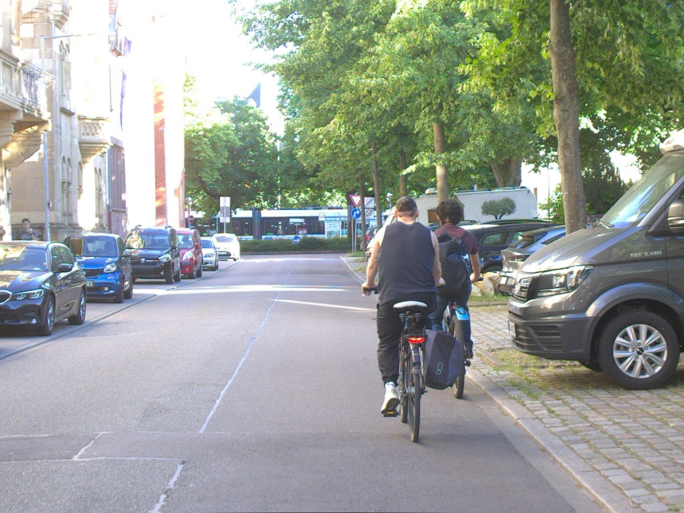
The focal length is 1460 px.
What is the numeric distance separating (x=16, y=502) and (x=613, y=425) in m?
4.65

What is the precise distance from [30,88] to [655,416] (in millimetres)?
23484

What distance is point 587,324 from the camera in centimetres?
1277

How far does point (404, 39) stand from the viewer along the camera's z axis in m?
28.0

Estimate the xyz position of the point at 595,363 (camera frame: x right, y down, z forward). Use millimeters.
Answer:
(2230, 937, 12915)

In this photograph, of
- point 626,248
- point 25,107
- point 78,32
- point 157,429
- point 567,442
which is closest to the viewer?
point 567,442

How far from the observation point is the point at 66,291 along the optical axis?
2266 cm

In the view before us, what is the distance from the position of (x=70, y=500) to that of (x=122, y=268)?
79.4ft

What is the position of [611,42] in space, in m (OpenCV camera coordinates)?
(3.28, -2.59, 17.87)

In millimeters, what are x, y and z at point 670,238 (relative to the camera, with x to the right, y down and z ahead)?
(2847, -156, 12744)

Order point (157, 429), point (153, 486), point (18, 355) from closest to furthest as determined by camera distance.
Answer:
point (153, 486) → point (157, 429) → point (18, 355)

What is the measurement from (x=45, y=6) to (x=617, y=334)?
26.3 meters

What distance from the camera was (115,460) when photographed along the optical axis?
9819 mm

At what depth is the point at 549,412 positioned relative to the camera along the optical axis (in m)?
11.9

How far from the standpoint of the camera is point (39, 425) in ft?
38.8

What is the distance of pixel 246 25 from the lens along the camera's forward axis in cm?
2906

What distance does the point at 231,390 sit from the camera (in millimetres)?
14061

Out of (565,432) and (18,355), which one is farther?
(18,355)

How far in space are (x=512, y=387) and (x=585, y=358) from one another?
1287 millimetres

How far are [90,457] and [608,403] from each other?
4.70 meters

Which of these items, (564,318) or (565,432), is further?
(564,318)

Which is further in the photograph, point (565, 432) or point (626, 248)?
point (626, 248)

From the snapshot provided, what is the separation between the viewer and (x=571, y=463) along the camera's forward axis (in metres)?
9.62
